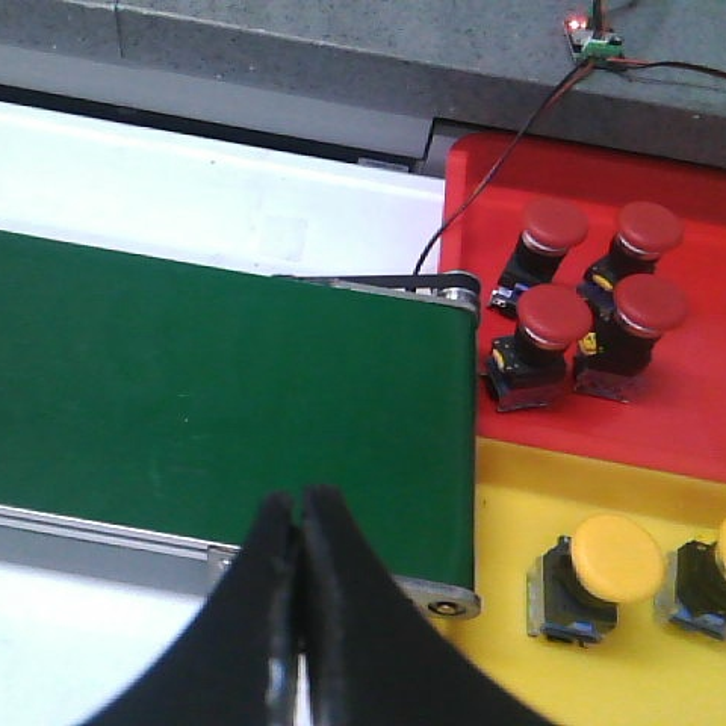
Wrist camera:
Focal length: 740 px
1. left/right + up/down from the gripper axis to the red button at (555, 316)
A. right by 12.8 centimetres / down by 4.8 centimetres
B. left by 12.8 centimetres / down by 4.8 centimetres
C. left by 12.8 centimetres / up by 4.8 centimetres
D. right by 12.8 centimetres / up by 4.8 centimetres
A
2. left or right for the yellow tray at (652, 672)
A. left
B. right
B
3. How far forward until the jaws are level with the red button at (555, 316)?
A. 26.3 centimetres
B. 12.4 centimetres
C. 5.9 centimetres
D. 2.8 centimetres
A
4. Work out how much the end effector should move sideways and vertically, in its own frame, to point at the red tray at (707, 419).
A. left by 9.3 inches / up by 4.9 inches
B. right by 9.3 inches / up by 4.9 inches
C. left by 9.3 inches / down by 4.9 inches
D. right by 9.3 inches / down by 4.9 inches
D
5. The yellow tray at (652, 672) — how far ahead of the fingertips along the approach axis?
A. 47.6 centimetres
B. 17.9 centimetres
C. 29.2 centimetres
B
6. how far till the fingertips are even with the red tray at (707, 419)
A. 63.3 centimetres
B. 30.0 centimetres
B
